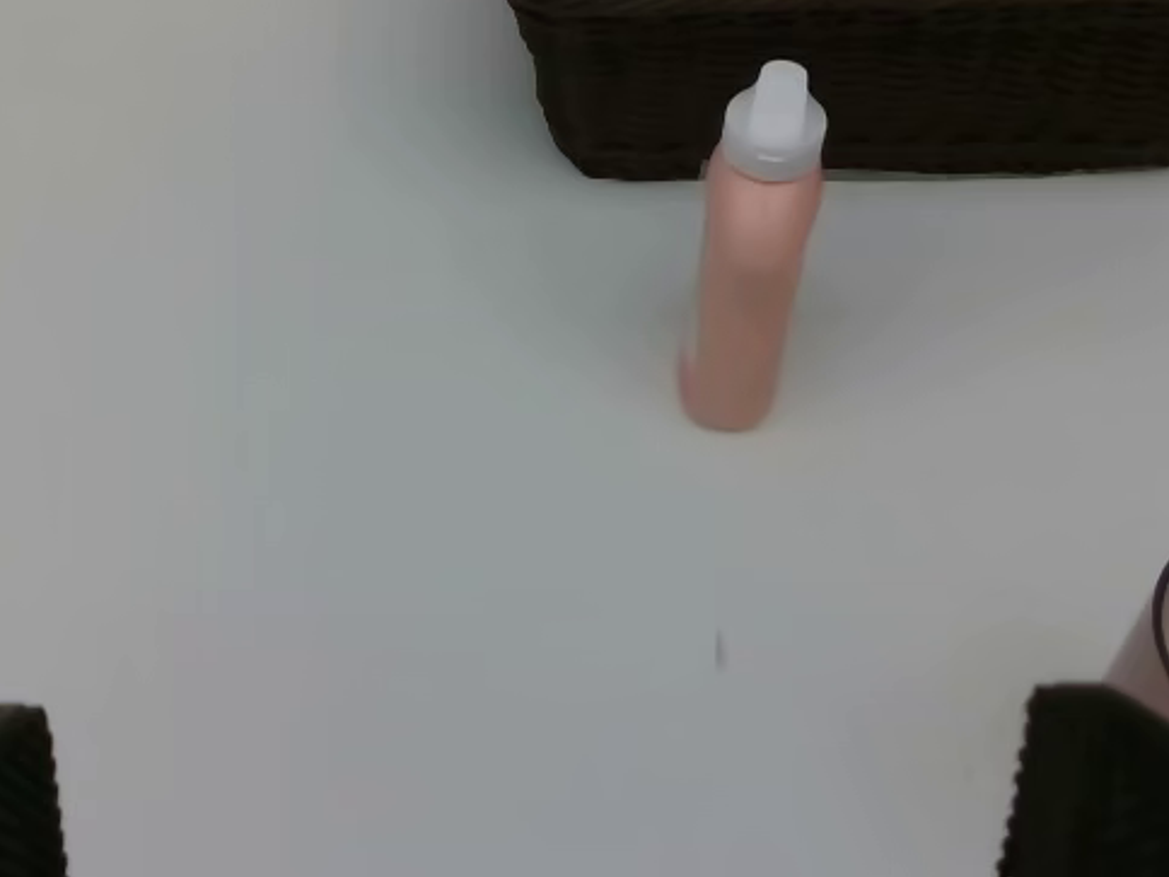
Input: Find the true width of the bottle at (764,167). Give it in cm. A rough figure will do.
Output: 3
Input: Where along the depth axis is the bottle at (764,167), counting from the camera, in cm? A rough figure will do.
Output: 39
